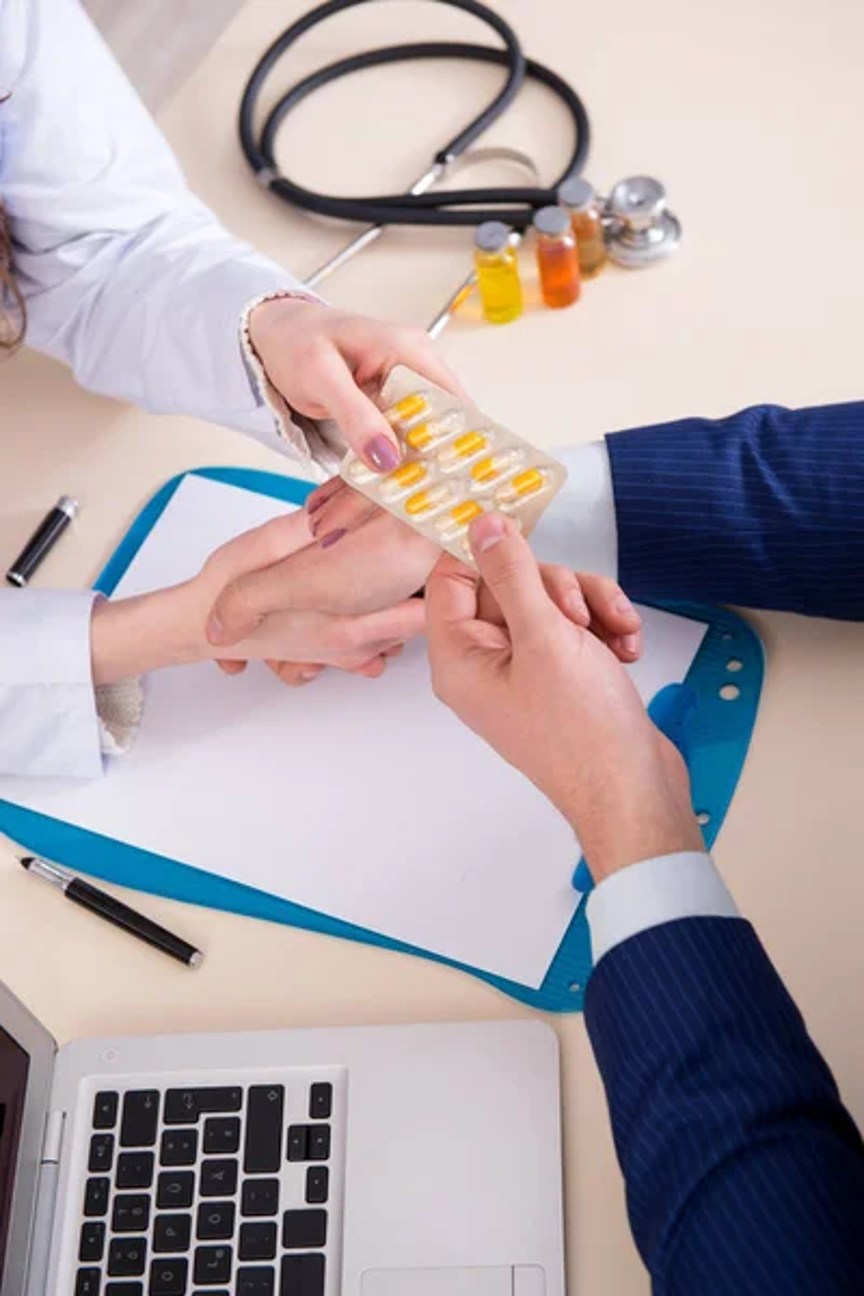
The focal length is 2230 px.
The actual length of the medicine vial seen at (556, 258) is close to 2 in.
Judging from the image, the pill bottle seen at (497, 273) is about 2 in long.
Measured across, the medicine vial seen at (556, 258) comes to 1 in.
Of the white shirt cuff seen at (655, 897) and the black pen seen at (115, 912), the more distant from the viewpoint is the black pen.
